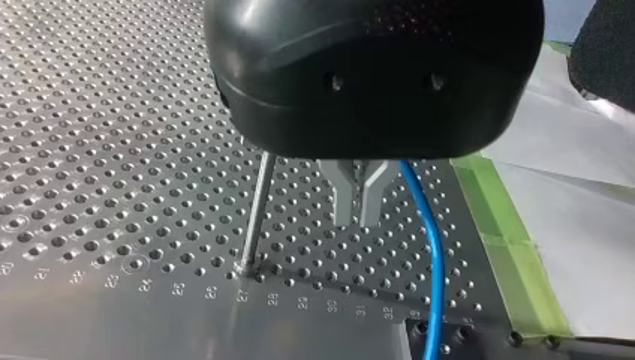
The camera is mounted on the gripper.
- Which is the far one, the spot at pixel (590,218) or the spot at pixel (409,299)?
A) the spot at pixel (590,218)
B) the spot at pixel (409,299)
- A) the spot at pixel (590,218)
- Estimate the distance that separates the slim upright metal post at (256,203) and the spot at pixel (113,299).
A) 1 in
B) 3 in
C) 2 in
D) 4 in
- D) 4 in
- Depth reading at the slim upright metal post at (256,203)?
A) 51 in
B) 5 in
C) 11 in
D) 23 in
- C) 11 in
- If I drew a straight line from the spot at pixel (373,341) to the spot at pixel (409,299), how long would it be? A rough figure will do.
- 2 in
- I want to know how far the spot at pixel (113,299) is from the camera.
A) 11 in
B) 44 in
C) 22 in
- A) 11 in
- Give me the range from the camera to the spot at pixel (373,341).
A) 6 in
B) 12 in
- B) 12 in
